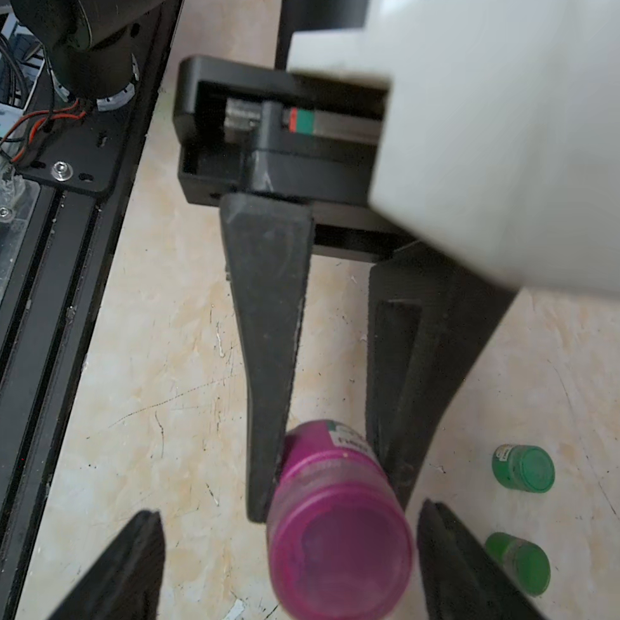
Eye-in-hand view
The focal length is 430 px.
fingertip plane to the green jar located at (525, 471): 182 millimetres.
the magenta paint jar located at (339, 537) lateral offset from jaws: Right 11 millimetres.
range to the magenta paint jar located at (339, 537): 95 millimetres.
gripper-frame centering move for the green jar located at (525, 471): Right 187 millimetres, down 186 millimetres.
